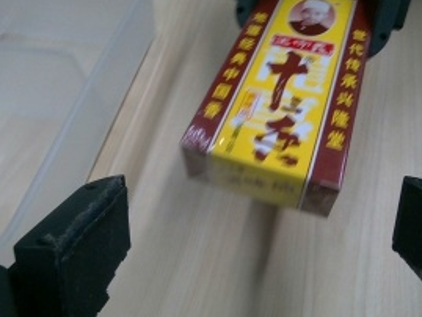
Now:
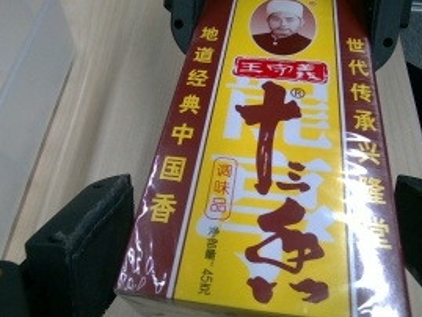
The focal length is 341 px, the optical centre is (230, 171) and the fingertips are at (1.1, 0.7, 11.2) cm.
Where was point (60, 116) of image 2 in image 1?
[138, 81]
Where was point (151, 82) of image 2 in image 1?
[214, 61]
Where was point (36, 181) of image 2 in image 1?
[115, 129]
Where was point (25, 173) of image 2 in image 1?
[109, 121]
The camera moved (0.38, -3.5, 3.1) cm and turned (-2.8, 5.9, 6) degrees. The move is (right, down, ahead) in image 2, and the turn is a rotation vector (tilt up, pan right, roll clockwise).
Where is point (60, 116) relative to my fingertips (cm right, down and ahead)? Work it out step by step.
Match in image 1: (138, 81)
Lens distortion: small
Without the rotation = (138, 81) rotated by (2.8, -5.9, -6) degrees = (87, 72)
Parallax in y = 72 - 116 = -44 px
Pixels from centre = 72 - 171 = -99 px
Depth = (focal length * move down - pixels from centre * move ahead) / parallax = (341 * (-3.5) - (-99) * 3.1) / (-44) = (-1193.5 - (-306.9)) / (-44) = -886.6 / (-44) = 20.2 cm
Right of the camera = (x - centre x) * depth / focal length = (60 - 230) * 20.2 / 341 = -10.1 cm
Down from the camera = (y - centre y) * depth / focal length = (116 - 171) * 20.2 / 341 = -3.3 cm
Offset = (right, down, depth) - fingertips = (-10.1, -3.3, 20.2) - (1.1, 0.7, 11.2) = (-11.2, -4.0, 9.0) cm
Is that point where the fingertips would close? no
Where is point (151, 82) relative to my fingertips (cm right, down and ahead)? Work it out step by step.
Match in image 1: (214, 61)
Lens distortion: small
Without the rotation = (214, 61) rotated by (2.8, -5.9, -6) degrees = (165, 45)
Parallax in y = 45 - 82 = -37 px
Pixels from centre = 45 - 171 = -126 px
Depth = (focal length * move down - pixels from centre * move ahead) / parallax = (341 * (-3.5) - (-126) * 3.1) / (-37) = (-1193.5 - (-390.6)) / (-37) = -802.9 / (-37) = 21.7 cm
Right of the camera = (x - centre x) * depth / focal length = (151 - 230) * 21.7 / 341 = -5.0 cm
Down from the camera = (y - centre y) * depth / focal length = (82 - 171) * 21.7 / 341 = -5.7 cm
Offset = (right, down, depth) - fingertips = (-5.0, -5.7, 21.7) - (1.1, 0.7, 11.2) = (-6.1, -6.4, 10.5) cm
Is that point where the fingertips would close? no
